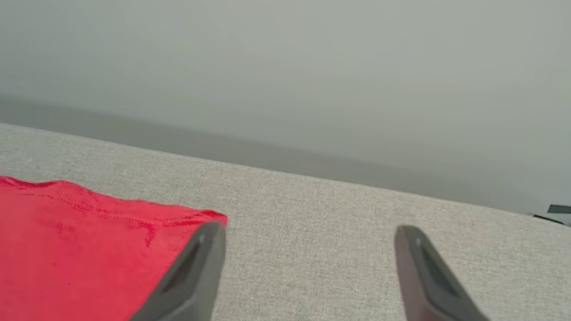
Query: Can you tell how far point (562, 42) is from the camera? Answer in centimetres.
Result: 38.9
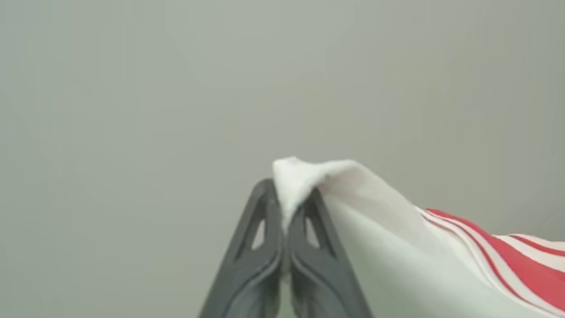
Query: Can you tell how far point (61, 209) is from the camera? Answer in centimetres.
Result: 37.8
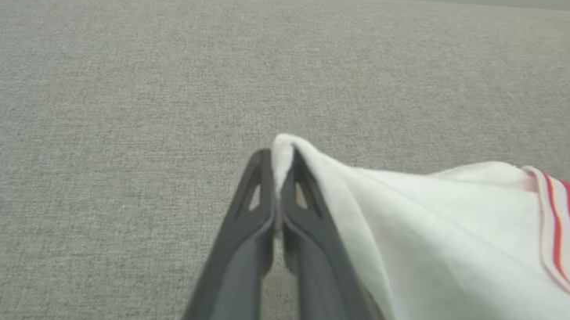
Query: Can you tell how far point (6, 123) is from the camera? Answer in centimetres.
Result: 20.3
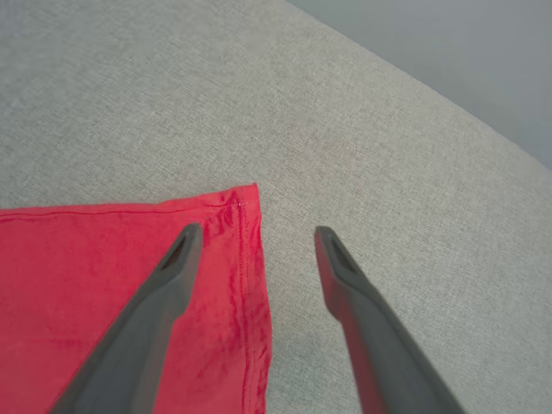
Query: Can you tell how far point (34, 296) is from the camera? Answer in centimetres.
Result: 16.1
